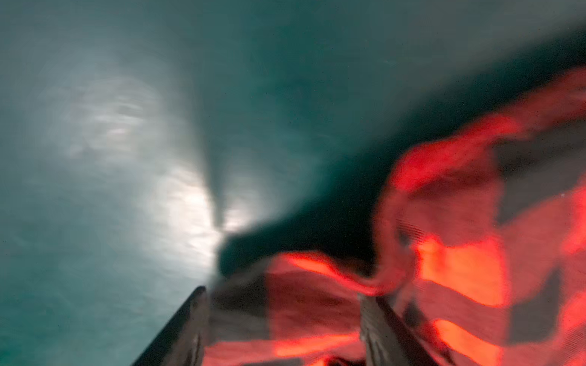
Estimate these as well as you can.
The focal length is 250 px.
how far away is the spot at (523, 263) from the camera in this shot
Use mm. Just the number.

115

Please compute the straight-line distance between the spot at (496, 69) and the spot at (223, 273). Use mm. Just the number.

133

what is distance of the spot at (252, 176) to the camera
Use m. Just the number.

0.096

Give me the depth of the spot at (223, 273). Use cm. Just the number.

12.1

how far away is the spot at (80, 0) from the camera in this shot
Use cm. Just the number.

6.2

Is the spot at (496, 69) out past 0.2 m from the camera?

no

